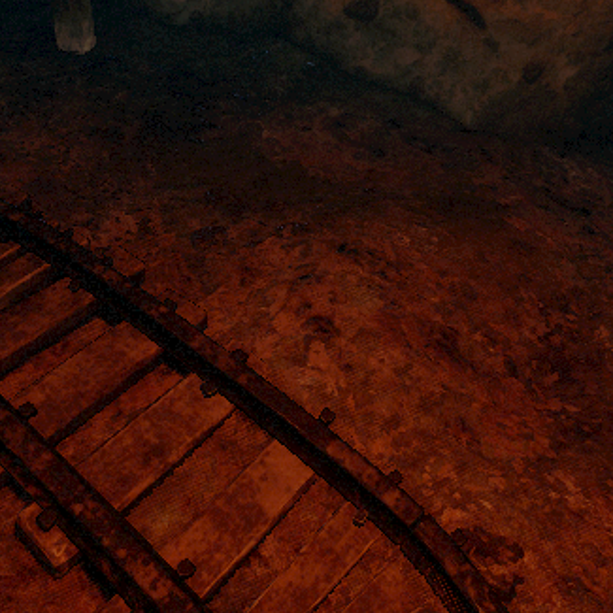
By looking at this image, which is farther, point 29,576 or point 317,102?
point 317,102

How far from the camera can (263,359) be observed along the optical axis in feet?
8.41

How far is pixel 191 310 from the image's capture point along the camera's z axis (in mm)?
2682

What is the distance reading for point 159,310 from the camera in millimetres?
2537

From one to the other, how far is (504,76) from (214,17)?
2481 millimetres

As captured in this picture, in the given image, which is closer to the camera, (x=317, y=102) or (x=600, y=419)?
(x=600, y=419)

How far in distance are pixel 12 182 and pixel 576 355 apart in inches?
121

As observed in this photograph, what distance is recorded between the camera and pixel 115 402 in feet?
8.04

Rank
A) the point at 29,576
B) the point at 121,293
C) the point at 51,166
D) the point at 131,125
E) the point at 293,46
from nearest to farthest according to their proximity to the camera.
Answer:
the point at 29,576
the point at 121,293
the point at 51,166
the point at 131,125
the point at 293,46

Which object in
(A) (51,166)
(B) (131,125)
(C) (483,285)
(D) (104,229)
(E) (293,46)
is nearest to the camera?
(C) (483,285)

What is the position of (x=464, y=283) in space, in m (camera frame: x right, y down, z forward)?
(0.76, -0.12, 2.96)

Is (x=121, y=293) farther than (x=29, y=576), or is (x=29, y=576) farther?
(x=121, y=293)

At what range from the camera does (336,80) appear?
4.64 meters

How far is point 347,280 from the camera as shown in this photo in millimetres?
2819

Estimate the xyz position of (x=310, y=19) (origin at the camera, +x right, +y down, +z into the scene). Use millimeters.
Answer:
(26, -2307, 4642)

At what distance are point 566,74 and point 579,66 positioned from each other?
0.29 feet

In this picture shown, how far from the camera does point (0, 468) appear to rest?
6.86ft

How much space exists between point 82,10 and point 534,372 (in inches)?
158

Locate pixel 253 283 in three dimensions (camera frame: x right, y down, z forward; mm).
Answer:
(-259, -121, 2904)

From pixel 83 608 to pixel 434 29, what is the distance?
4.06 meters

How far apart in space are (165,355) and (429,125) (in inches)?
108

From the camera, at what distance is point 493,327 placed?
2859mm

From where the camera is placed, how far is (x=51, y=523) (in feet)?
6.39
